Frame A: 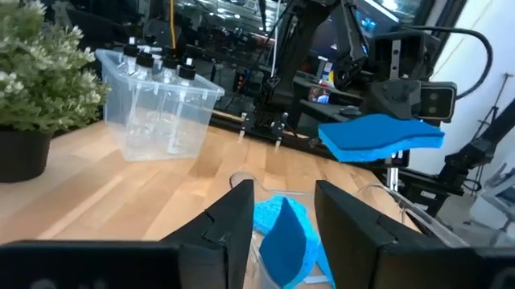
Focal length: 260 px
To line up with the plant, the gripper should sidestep left.
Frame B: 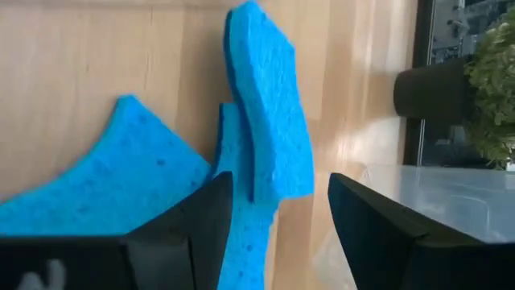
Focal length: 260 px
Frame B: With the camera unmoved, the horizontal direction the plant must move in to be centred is left.
